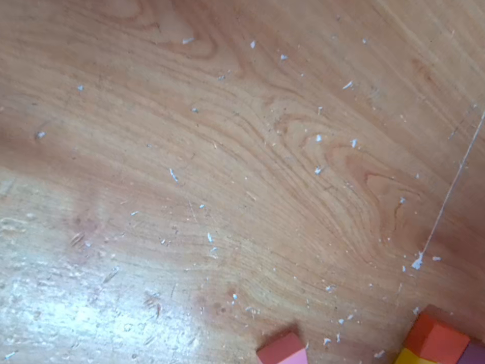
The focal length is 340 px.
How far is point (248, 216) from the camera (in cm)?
19.0
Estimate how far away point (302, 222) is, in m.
0.206
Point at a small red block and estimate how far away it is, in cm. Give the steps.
Position in the image: (434, 339)
Edge pixels: (426, 359), (446, 324)
Size in pixels = √((446 - 426)² + (359 - 324)²) = 40 px
Real size ≈ 3.1 cm
Depth = focal length · real size / size in pixels = 340 · 3.1 / 40 = 26.4 cm
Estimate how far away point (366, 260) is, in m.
0.236
